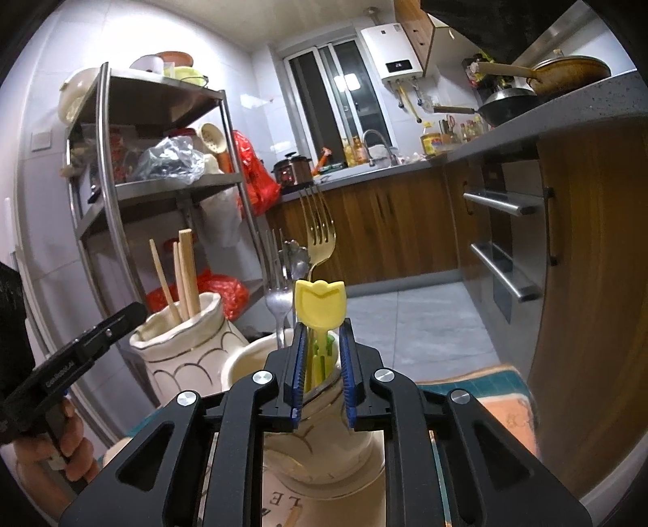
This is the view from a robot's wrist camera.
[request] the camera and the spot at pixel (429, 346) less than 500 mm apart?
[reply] no
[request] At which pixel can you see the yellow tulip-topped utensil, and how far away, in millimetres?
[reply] (319, 302), 117 mm
